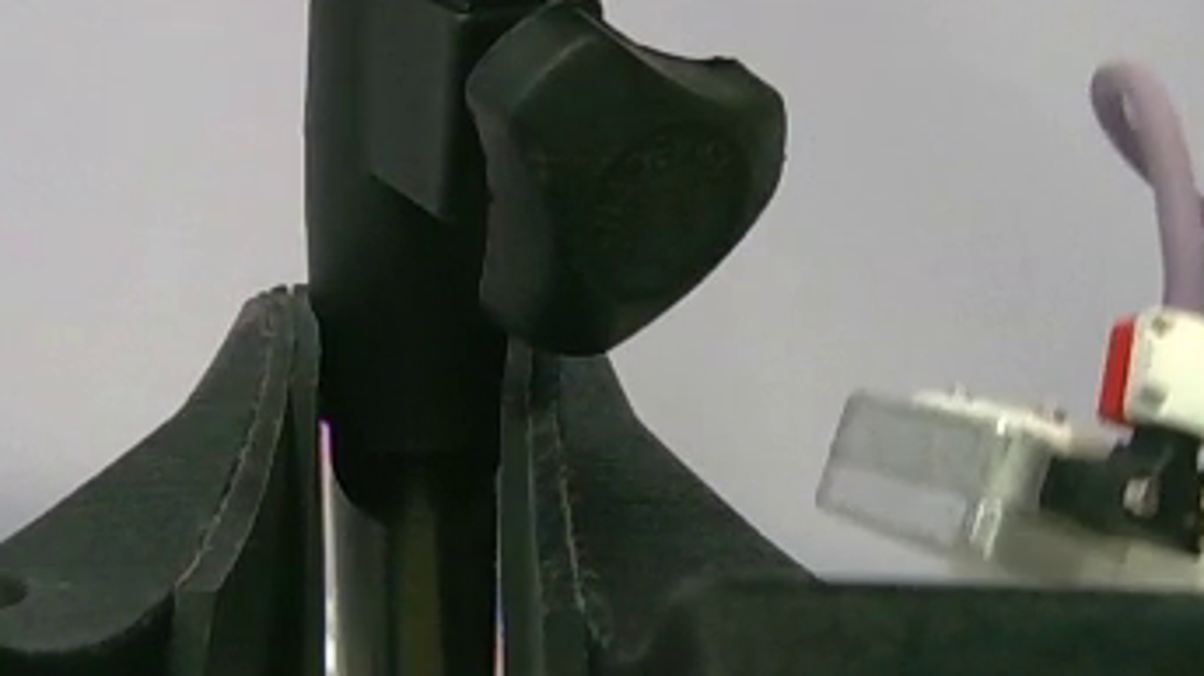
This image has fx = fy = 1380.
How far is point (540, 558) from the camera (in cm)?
8.0
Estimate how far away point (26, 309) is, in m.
0.713
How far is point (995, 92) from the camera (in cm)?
59.9
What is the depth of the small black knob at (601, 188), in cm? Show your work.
Physical span ≈ 2.3 cm
Endpoints: (545, 349), (649, 55)
Span in pixels = √((649 - 545)² + (349 - 55)²) = 312 px
Depth = focal length × physical span / span in pixels = 1380 × 2.3 / 312 = 10.2 cm
